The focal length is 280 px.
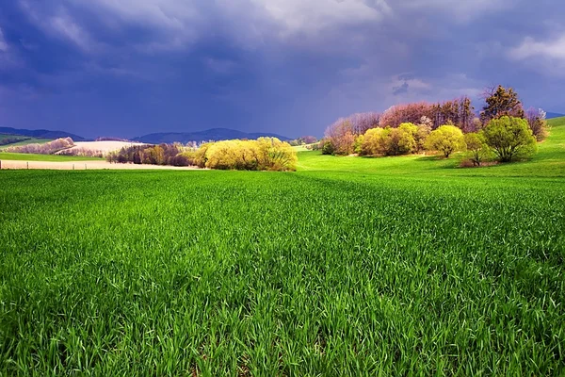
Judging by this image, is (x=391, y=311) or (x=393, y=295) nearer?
(x=391, y=311)

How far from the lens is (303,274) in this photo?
11.5 feet

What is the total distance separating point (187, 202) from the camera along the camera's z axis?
435 inches

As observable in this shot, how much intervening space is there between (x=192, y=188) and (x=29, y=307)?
16.2 meters

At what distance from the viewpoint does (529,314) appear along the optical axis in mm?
2453

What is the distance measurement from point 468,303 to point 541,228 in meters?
5.46

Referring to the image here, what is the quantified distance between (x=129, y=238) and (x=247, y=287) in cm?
317

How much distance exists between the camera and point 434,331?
215 cm

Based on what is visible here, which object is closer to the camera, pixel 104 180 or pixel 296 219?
pixel 296 219

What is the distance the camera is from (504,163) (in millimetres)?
56781

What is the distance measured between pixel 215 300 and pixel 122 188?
16560 mm

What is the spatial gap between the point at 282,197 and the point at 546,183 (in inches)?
1171

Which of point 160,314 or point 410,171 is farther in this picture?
point 410,171

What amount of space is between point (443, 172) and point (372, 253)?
60.4 meters

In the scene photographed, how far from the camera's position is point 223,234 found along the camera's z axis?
553 centimetres

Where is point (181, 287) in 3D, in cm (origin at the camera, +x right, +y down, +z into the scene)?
(-112, 110, 306)

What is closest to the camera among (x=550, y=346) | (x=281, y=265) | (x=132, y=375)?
(x=132, y=375)

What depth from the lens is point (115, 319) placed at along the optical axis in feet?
8.10

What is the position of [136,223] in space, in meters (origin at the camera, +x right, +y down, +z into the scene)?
(-3.43, 0.83, 6.50)

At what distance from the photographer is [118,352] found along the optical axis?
81.0 inches

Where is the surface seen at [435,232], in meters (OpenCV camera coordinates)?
(3.24, 0.93, 5.86)

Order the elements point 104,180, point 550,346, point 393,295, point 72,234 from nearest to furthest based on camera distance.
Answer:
point 550,346 < point 393,295 < point 72,234 < point 104,180

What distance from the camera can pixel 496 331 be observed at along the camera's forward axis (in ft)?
7.11
